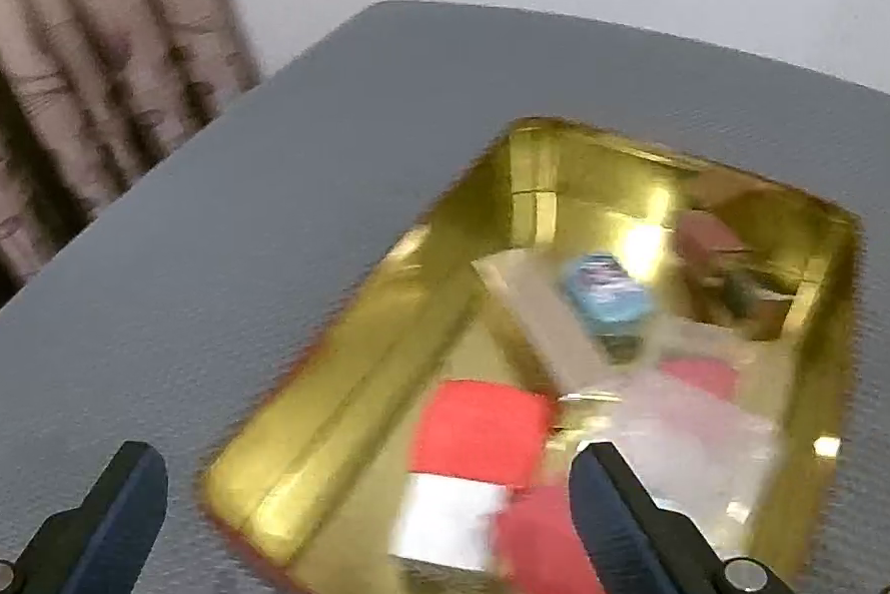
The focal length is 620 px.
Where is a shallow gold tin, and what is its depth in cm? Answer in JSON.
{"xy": [307, 488], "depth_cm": 21.7}
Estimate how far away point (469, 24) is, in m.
0.464
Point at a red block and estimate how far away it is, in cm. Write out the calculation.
Pixel: (480, 429)
Endpoints: (419, 421), (545, 442)
Size in pixels = √((545 - 419)² + (442 - 421)²) = 128 px
Actual size ≈ 4.3 cm
Depth = focal length × actual size / size in pixels = 620 × 4.3 / 128 = 20.8 cm
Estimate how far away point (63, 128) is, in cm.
61.6
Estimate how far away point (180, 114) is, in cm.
72.3
